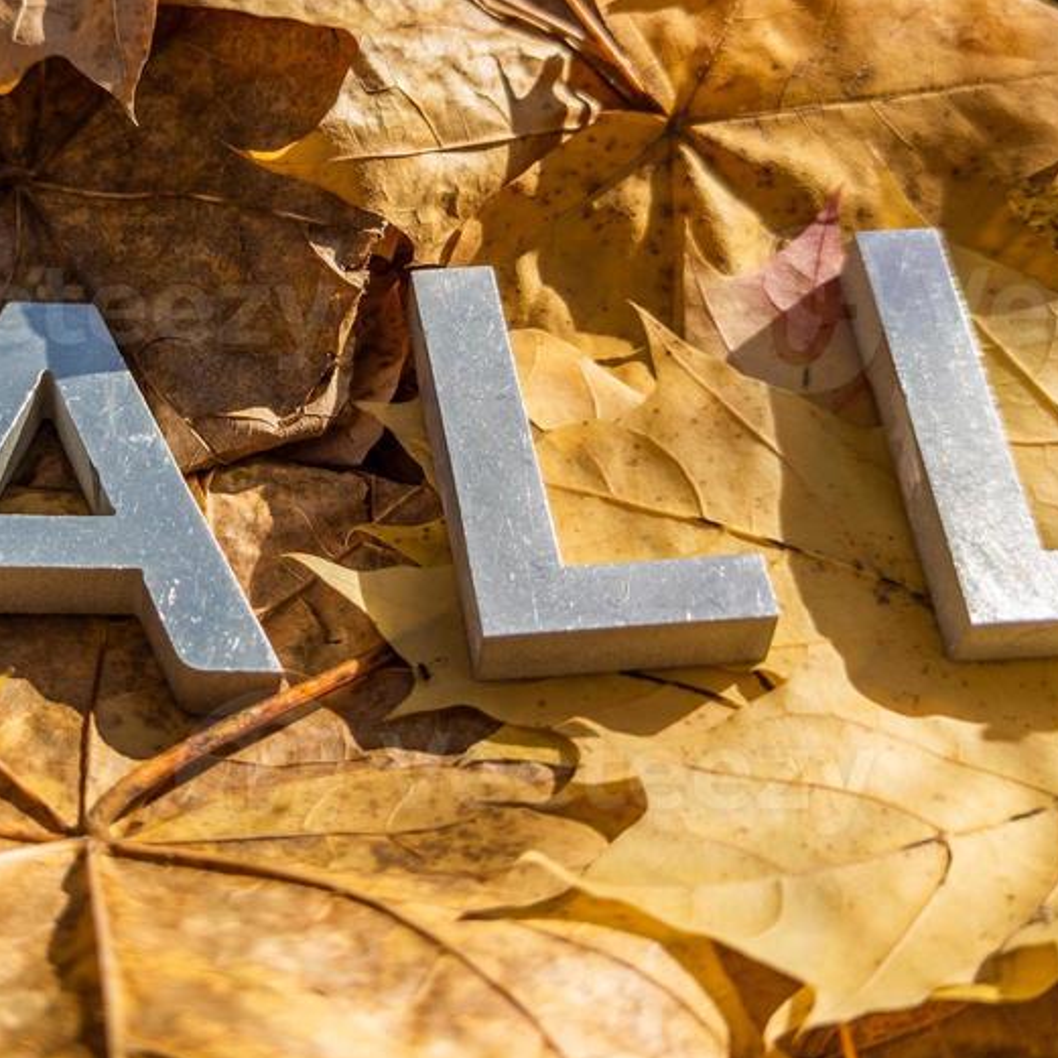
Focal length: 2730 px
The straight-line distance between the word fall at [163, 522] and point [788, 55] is 0.071 m.
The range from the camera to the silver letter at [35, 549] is 0.223 m.
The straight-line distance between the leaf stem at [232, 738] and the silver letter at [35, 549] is 0.022 m.
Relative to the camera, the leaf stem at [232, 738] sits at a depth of 0.218 m.
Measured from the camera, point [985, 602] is 0.214 m away.
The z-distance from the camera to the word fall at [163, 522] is 0.225 m.
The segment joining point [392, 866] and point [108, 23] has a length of 0.080 m.
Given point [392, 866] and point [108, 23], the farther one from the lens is point [108, 23].
